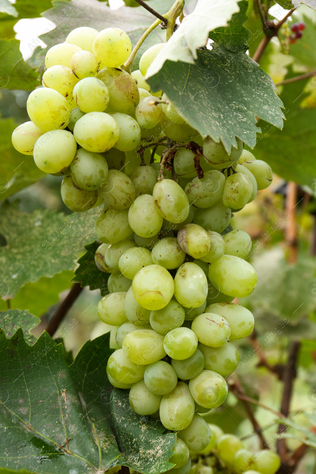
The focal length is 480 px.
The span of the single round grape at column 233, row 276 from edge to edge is 20 millimetres.
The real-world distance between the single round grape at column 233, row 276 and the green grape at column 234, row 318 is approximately 21 millimetres.
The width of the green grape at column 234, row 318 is 18 millimetres.
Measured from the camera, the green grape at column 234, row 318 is 242 millimetres away.
